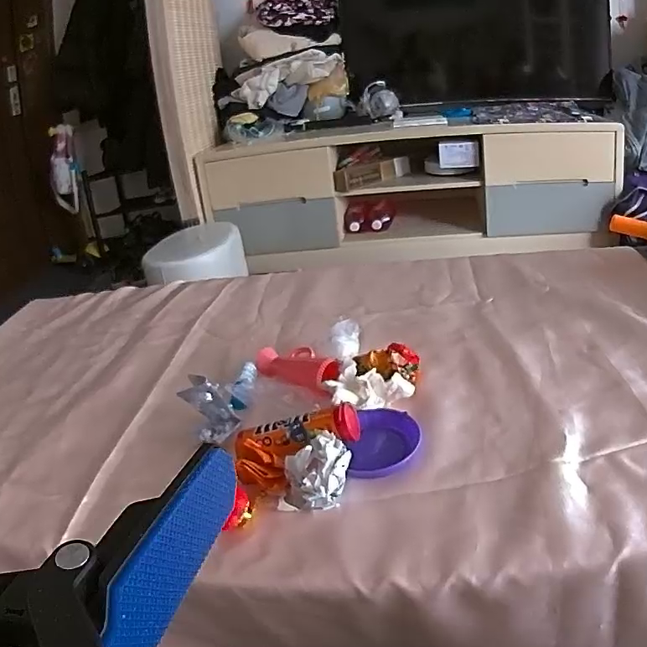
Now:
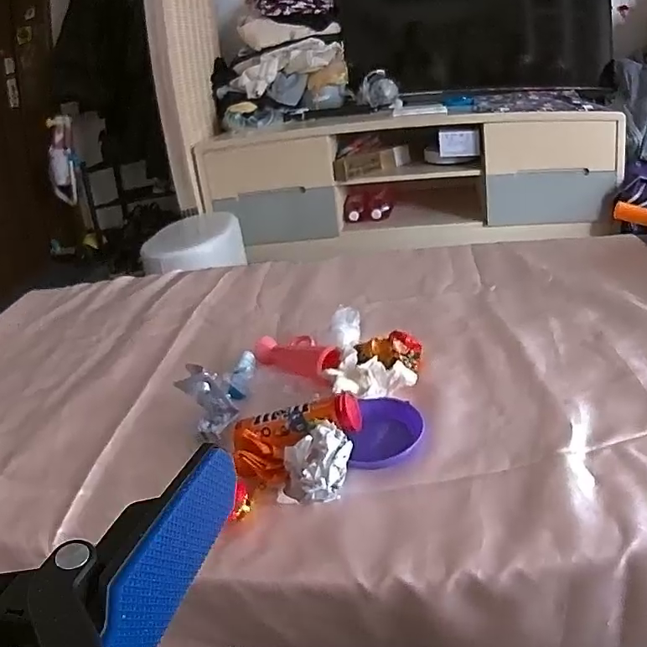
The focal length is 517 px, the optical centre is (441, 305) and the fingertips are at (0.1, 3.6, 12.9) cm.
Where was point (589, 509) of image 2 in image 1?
[581, 516]
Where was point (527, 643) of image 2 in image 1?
out of view
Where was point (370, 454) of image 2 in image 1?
[368, 463]
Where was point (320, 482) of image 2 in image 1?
[319, 490]
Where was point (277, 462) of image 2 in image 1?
[278, 470]
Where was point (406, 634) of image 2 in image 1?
[401, 637]
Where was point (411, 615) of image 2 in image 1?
[407, 619]
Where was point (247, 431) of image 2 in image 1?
[249, 440]
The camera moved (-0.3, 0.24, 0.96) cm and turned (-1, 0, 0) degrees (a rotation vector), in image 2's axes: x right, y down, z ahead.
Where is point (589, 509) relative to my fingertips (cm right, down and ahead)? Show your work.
In image 1: (581, 516)
Lens distortion: too large to triangulate
Depth ≈ 30.5 cm
Right of the camera ≈ 9.6 cm
Down from the camera ≈ 13.1 cm
Offset = (right, down, depth) - fingertips = (9.6, 13.1, 30.5) - (0.1, 3.6, 12.9) = (9.5, 9.5, 17.6) cm
Between the fingers? no
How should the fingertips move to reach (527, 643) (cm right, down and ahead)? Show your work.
In image 1: out of view, so can't triangulate
Depth ≈ 29.6 cm
Right of the camera ≈ 5.9 cm
Down from the camera ≈ 23.2 cm
Offset = (right, down, depth) - fingertips = (5.9, 23.2, 29.6) - (0.1, 3.6, 12.9) = (5.8, 19.6, 16.7) cm
Between the fingers? no
